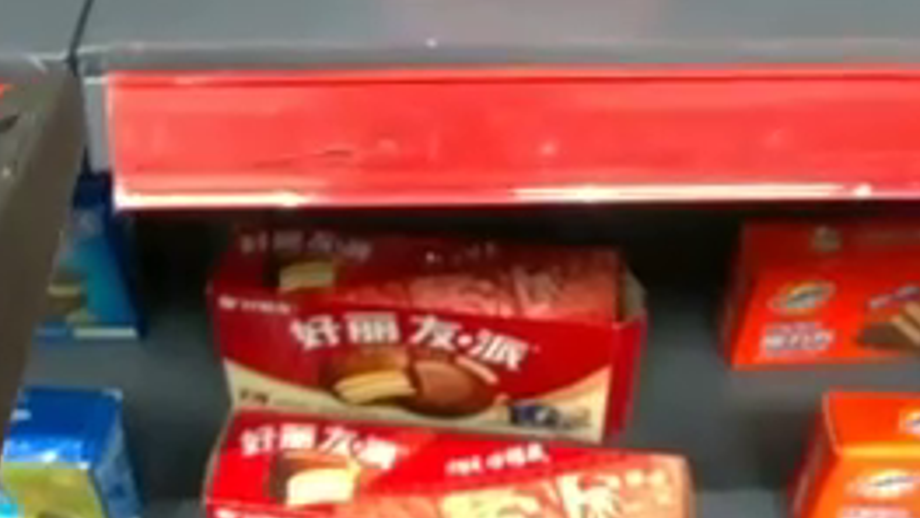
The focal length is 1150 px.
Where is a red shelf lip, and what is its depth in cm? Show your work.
Location: (386, 134)
Edges: (837, 67), (839, 197)
Span in the image = √((839 − 837)² + (197 − 67)²) = 130 px
Real span ≈ 3.8 cm
Distance from the camera = focal length × real span ÷ span in the image = 1150 × 3.8 ÷ 130 = 33.6 cm
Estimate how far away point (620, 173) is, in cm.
33.1
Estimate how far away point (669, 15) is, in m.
0.340
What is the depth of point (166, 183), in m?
0.323
